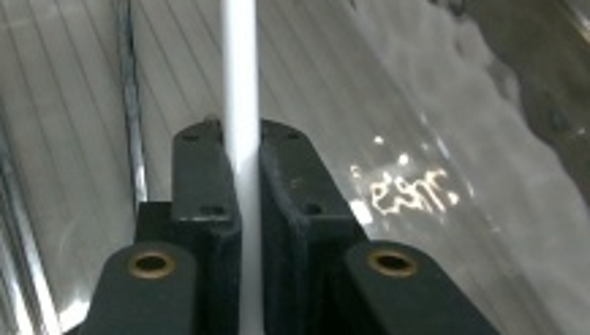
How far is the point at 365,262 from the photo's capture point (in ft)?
0.246

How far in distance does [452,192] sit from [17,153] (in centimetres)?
14.9

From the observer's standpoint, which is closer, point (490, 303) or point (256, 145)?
point (256, 145)

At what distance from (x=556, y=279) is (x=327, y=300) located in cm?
13.7

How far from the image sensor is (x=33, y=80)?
199 mm

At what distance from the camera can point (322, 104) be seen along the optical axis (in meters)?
0.220

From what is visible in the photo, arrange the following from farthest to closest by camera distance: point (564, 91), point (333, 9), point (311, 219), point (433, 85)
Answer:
point (333, 9) → point (433, 85) → point (564, 91) → point (311, 219)

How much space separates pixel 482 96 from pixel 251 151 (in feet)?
0.379

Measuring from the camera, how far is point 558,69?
0.168m

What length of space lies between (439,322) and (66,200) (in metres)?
0.148

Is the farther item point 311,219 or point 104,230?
point 104,230

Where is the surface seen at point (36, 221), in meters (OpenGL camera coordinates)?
(-0.082, -0.018, -0.178)

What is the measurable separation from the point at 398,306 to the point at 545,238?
14.2cm

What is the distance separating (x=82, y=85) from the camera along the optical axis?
0.202 m

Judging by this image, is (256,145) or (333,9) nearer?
(256,145)

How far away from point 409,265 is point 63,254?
132mm

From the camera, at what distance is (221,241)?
79 mm

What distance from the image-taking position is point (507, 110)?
189mm

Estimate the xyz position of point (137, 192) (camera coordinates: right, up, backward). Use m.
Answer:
(-0.052, -0.008, -0.189)

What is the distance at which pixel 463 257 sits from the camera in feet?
0.676

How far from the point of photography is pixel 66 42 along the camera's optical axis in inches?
8.22

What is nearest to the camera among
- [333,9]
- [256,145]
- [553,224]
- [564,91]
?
[256,145]

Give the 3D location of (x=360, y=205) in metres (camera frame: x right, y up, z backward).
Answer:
(0.021, -0.012, -0.206)
